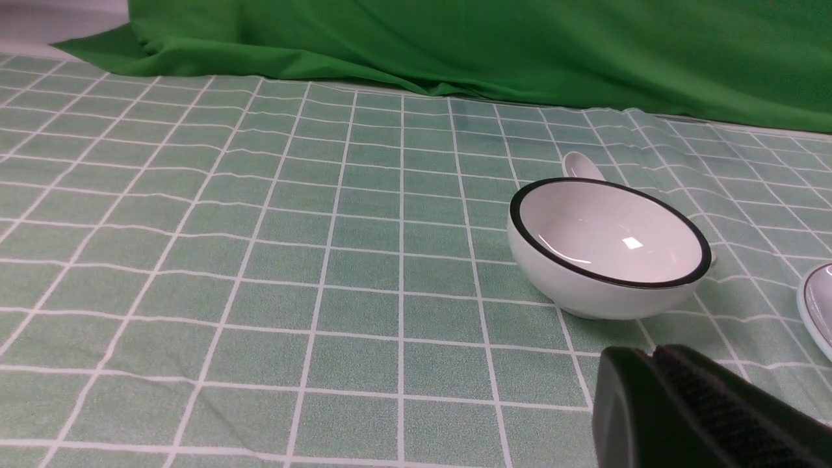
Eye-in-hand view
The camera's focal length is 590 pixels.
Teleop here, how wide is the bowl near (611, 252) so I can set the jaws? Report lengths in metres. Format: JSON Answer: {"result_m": 0.11}
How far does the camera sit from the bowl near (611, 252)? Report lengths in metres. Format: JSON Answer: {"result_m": 0.37}
